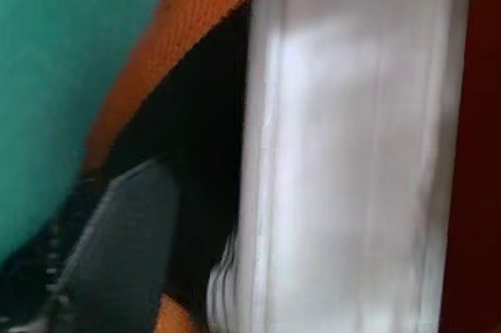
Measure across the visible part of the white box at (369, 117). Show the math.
Real size ≈ 3.1 cm
Endpoints: (246, 105), (456, 127)
Size in the image = √((456 − 246)² + (127 − 105)²) = 211 px
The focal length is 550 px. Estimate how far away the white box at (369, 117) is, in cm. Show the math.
Depth = focal length × real size ÷ size in the image = 550 × 3.1 ÷ 211 = 8.1 cm
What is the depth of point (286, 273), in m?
0.08
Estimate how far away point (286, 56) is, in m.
0.08
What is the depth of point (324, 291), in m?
0.08
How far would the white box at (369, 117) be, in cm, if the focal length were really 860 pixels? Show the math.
Depth = focal length × real size ÷ size in the image = 860 × 3.1 ÷ 211 = 12.6 cm
